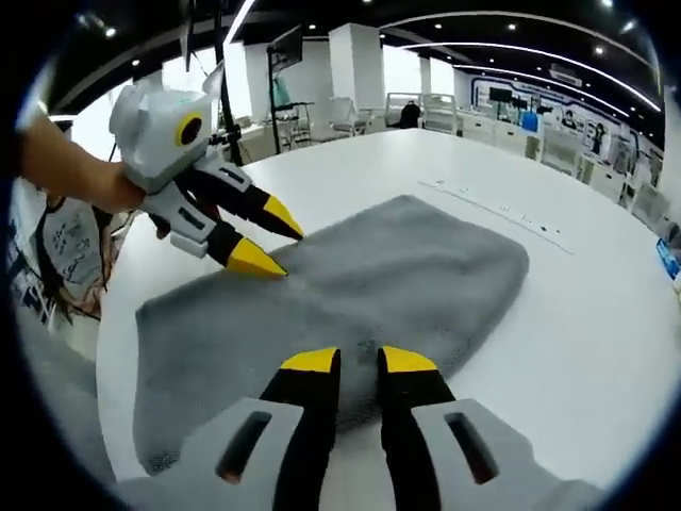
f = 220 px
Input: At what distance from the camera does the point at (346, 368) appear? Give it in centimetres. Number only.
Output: 12.3
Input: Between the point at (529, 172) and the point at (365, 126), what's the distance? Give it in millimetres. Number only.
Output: 3423
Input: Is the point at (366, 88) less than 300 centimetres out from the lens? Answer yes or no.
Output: No.
